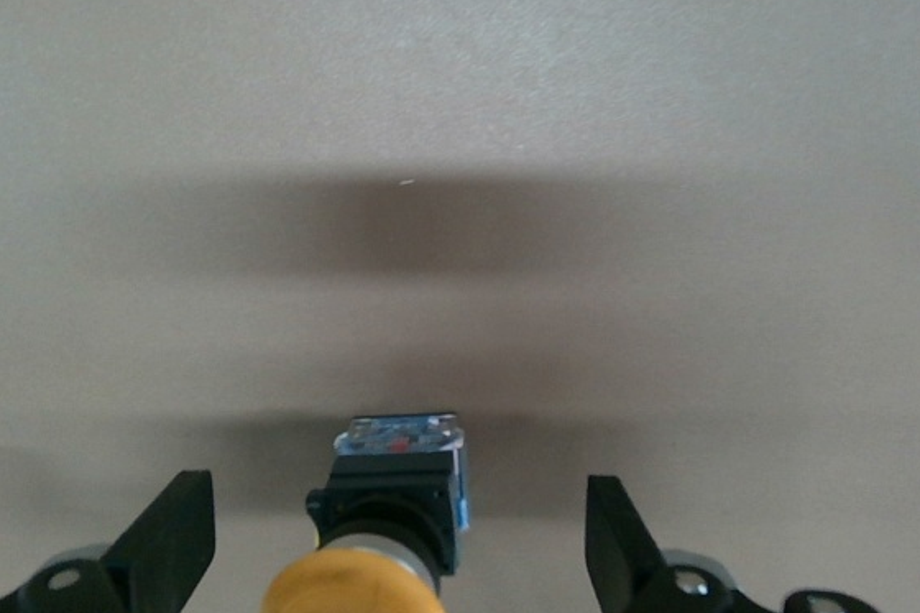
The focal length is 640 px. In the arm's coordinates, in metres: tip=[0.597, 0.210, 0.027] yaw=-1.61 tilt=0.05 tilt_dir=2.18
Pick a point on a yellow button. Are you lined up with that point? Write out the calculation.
Yellow button: at (360, 599)
Spot straight below the gripper: (405, 492)
Error right in the picture ≈ -0.003 m
Error up in the picture ≈ 0.004 m
Picture right, in the arm's axes = (cos(yaw), sin(yaw)) = (cos(-1.61), sin(-1.61)) = (-0.039, -0.999)
Picture up, in the arm's axes = (-sin(yaw), cos(yaw)) = (0.999, -0.039)
Move = error right × picture right + error up × picture up = -0.003 × (-0.039, -0.999) + 0.004 × (0.999, -0.039) = (0.004, 0.003) m
Goal = tip + move = (0.597, 0.210) + (0.004, 0.003) = (0.601, 0.213) m
Distance to move = √(0.004² + 0.003²) = 0.005 m
Lined up (within 0.02 m)? 0.005 < 0.02, so yes
